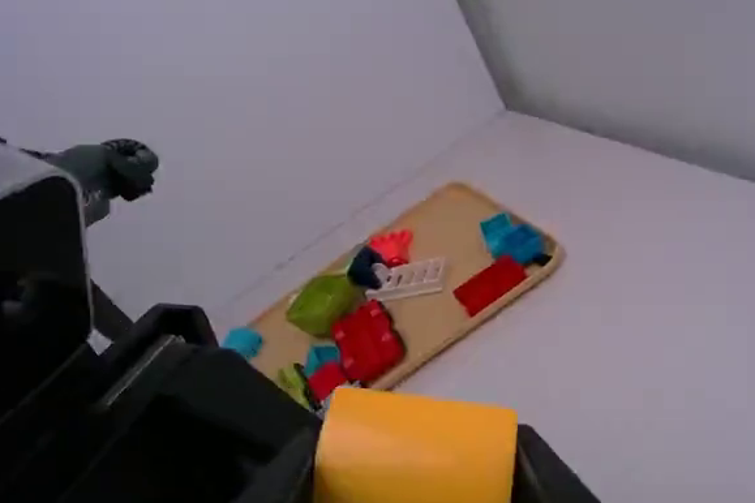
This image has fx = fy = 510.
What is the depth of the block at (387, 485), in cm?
7.8
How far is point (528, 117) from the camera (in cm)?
75.3
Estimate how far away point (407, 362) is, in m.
0.468
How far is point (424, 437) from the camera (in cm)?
8.1
